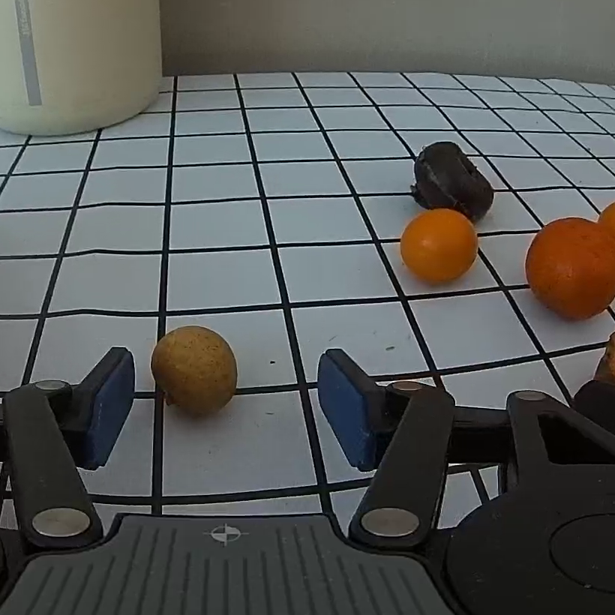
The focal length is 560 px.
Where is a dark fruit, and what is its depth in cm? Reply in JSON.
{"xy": [449, 179], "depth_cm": 24.4}
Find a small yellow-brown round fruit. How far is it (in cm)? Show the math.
Position in the image: (195, 369)
Endpoints: (168, 333), (224, 406)
Span in the image = √((224 − 168)² + (406 − 333)²) = 92 px
Real span ≈ 2.8 cm
Distance from the camera = focal length × real span / span in the image = 560 × 2.8 / 92 = 17.0 cm
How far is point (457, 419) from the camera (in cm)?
8.8
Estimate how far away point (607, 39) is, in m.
0.458
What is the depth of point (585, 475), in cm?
6.2
